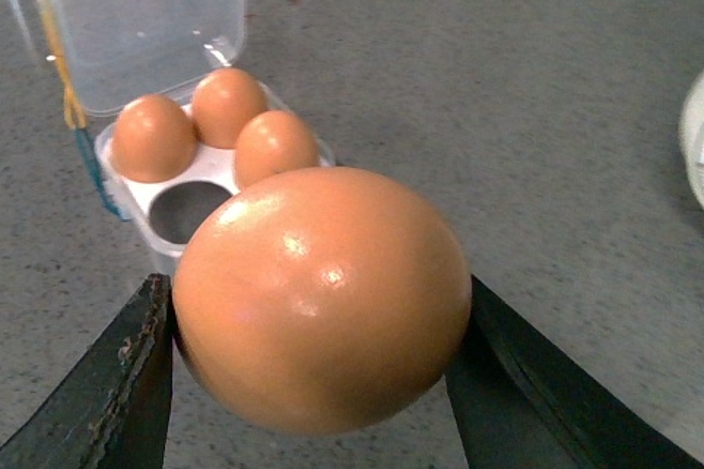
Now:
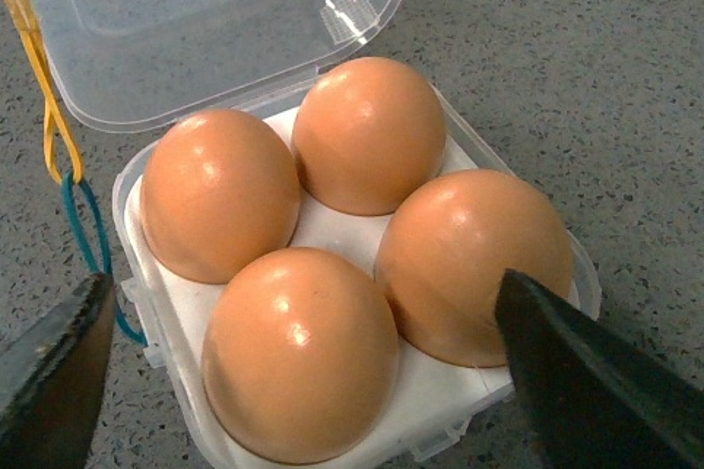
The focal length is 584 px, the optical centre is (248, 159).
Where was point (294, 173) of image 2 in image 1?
[191, 130]
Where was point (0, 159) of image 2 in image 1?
[16, 152]
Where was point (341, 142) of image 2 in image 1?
[212, 109]
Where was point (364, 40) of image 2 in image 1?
[228, 64]
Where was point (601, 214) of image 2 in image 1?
[365, 152]
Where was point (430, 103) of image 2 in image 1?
[256, 89]
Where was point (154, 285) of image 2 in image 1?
[121, 185]
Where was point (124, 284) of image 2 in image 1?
[107, 182]
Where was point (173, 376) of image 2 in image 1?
[135, 219]
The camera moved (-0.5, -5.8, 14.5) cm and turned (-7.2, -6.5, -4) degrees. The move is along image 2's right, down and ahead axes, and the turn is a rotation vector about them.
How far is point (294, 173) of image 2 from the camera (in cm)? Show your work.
In image 1: (191, 130)
Lens distortion: small
Without the rotation = (191, 130) rotated by (7.2, 6.5, 4) degrees = (262, 54)
Shift in y = 54 - 173 = -119 px
Pixels from centre = 54 - 159 = -105 px
Depth = (focal length × move down - pixels from centre × move ahead) / shift = (584 × (-5.8) - (-105) × 14.5) / (-119) = (-3387.2 - (-1522.5)) / (-119) = -1864.7 / (-119) = 15.7 cm
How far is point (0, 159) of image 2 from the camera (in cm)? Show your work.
In image 1: (16, 152)
Lens distortion: small
Without the rotation = (16, 152) rotated by (7.2, 6.5, 4) degrees = (91, 66)
Shift in y = 66 - 159 = -93 px
Pixels from centre = 66 - 159 = -93 px
Depth = (focal length × move down - pixels from centre × move ahead) / shift = (584 × (-5.8) - (-93) × 14.5) / (-93) = (-3387.2 - (-1348.5)) / (-93) = -2038.7 / (-93) = 21.9 cm
